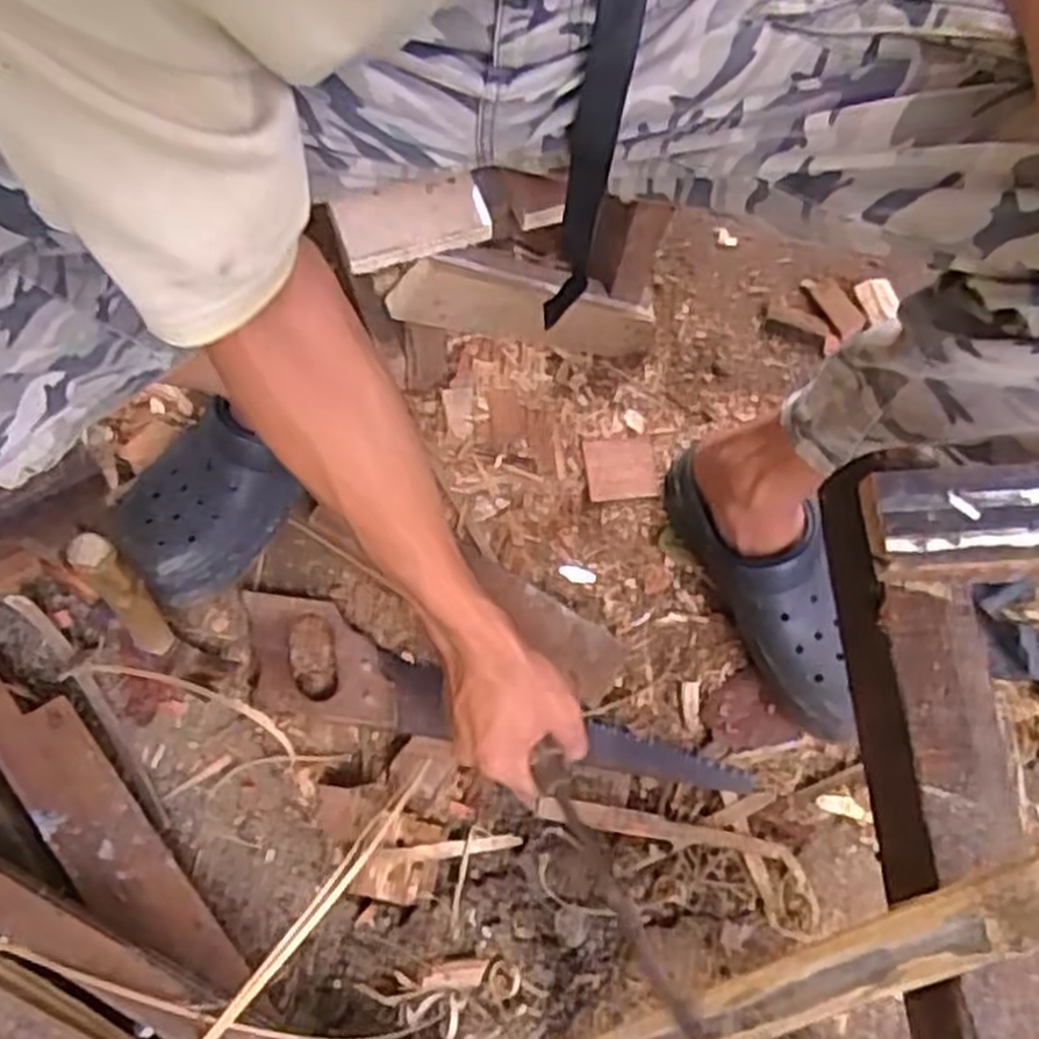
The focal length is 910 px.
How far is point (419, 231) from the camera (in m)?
0.62
